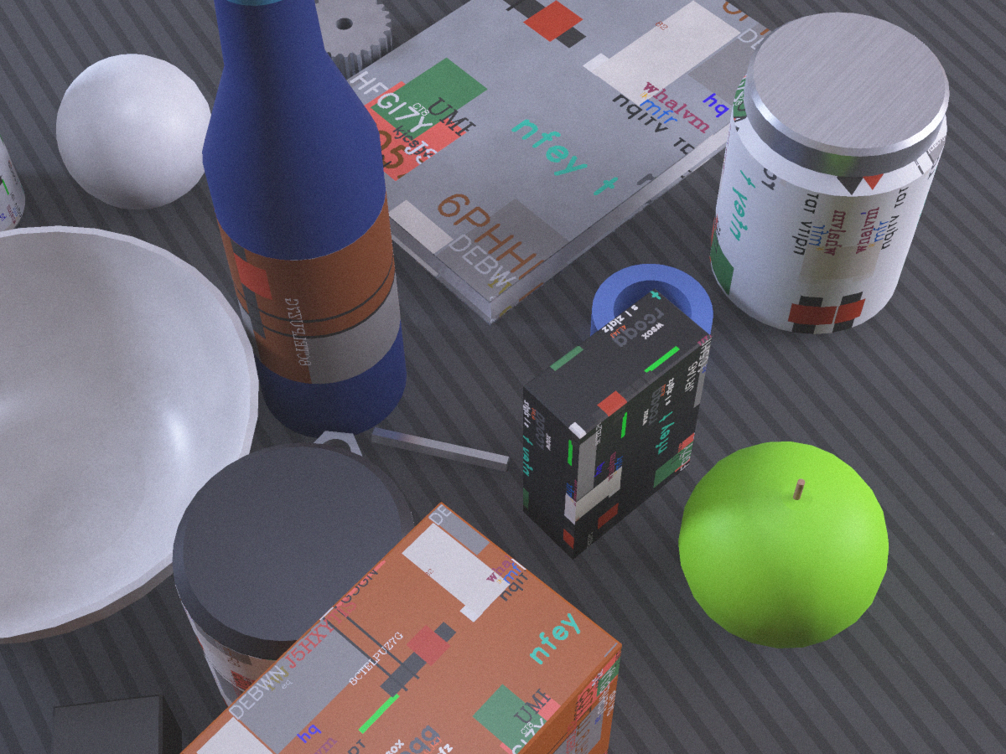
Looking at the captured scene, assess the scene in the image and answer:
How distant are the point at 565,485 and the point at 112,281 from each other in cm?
20.5

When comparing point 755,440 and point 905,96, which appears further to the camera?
point 755,440

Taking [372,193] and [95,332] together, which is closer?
[372,193]

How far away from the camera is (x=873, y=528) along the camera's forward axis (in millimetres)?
513

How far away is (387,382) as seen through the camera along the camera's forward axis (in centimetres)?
59.2

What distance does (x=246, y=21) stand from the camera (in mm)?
440

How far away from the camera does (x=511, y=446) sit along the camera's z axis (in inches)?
23.61

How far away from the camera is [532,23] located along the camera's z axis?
2.337ft

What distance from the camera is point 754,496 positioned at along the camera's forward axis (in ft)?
1.675

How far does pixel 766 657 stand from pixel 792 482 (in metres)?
0.076

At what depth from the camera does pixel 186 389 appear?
595mm

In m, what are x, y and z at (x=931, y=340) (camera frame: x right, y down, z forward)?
(0.179, -0.015, 0.627)

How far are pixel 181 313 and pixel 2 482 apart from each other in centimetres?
9.6

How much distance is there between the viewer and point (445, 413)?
1.998ft

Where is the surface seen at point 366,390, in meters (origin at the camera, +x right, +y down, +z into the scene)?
(-0.053, 0.005, 0.583)

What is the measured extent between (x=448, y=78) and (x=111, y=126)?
0.158m

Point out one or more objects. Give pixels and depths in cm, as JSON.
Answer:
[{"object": "jar", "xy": [827, 170], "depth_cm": 54.6}, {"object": "box", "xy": [612, 421], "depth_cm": 50.8}]

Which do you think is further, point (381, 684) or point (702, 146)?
point (702, 146)
